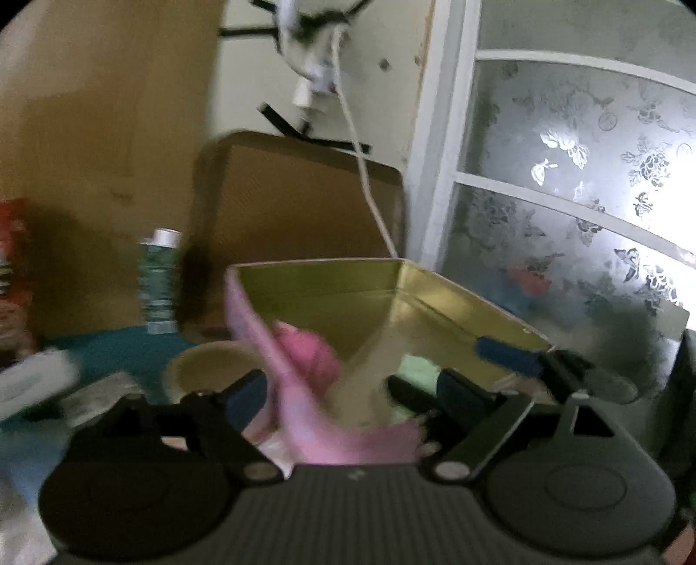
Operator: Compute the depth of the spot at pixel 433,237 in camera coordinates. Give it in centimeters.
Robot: I'd say 62.7 centimeters.
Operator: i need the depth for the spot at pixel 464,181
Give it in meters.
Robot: Depth: 0.561 meters.
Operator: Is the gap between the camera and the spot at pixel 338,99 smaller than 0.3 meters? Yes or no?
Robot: No
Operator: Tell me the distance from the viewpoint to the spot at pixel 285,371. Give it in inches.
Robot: It's about 8.6 inches away.
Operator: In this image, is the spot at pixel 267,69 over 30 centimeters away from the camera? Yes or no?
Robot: Yes
